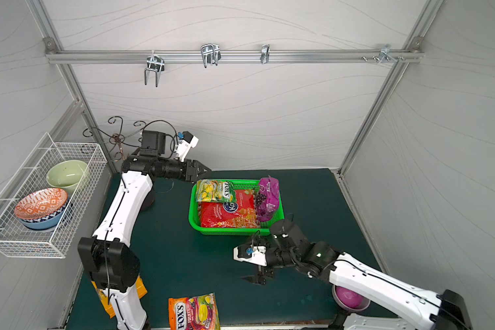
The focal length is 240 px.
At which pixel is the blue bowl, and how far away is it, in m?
(49, 220), 0.582 m
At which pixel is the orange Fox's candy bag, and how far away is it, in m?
(189, 316), 0.782 m
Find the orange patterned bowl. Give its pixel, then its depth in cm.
(36, 203), 64.2 cm
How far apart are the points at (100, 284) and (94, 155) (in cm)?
41.0
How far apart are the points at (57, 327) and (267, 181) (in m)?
0.921
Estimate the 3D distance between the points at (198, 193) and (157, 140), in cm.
39.1
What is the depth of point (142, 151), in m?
0.647
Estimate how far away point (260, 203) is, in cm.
101.1
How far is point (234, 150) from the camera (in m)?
1.197
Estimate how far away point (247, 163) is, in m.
1.249
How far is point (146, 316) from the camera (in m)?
0.671
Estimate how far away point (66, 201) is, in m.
0.616
